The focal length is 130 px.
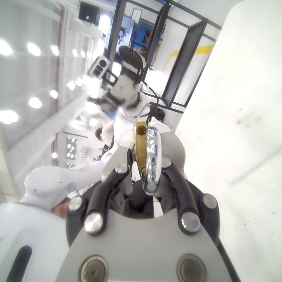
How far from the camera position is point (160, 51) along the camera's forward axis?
278.3 cm

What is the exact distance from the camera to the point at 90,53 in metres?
4.686

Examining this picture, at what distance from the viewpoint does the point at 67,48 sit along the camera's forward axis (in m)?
4.218

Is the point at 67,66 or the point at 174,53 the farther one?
the point at 67,66

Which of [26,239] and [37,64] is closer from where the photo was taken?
[26,239]

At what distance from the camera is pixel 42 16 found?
120.28 inches

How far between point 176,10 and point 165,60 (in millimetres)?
813

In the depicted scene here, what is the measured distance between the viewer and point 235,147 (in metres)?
0.295

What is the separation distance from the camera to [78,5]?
3.482 metres

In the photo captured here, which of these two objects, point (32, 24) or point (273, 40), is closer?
point (273, 40)

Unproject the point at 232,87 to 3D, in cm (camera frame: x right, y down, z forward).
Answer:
(25.8, -15.1, 33.6)

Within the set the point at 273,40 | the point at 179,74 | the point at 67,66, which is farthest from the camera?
the point at 67,66

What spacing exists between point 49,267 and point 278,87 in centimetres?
56.4

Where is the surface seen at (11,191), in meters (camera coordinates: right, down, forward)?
(-3.642, 1.416, 3.569)

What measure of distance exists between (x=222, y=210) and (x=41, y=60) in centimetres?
510.1

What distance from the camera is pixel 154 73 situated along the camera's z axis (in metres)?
3.024

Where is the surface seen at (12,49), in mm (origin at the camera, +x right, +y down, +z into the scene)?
(-2924, -2075, 2682)

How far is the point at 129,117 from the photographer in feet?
1.327

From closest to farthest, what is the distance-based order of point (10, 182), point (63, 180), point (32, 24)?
point (63, 180) → point (32, 24) → point (10, 182)

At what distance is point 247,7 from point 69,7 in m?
5.473

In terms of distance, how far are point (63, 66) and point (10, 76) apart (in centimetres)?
182.0

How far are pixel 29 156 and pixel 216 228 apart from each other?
17.499 feet

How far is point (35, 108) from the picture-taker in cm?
385.4
